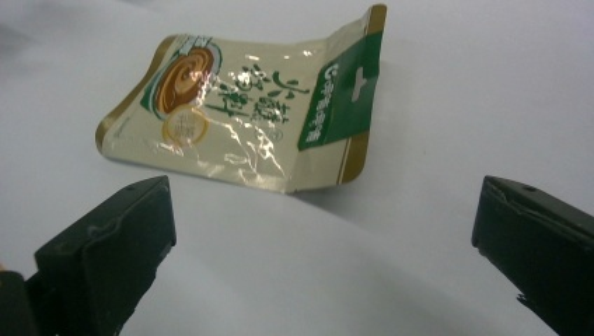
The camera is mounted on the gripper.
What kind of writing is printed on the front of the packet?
Chinese characters
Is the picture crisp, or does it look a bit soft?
A bit soft and grainy
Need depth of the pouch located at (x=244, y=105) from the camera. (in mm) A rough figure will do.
194
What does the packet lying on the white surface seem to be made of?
It seems to be made of shiny, flexible plastic film.
